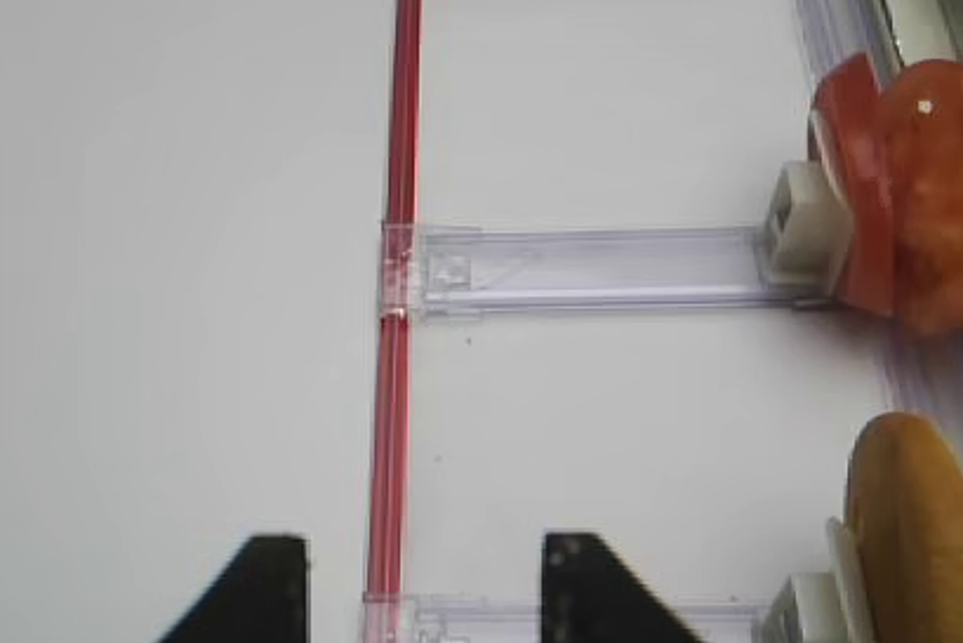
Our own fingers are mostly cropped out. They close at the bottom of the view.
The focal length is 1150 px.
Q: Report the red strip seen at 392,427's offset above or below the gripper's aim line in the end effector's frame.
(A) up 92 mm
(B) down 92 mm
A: B
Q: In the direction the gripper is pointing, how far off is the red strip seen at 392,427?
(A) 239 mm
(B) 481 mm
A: A
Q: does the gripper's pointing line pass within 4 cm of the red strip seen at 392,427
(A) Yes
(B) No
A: B
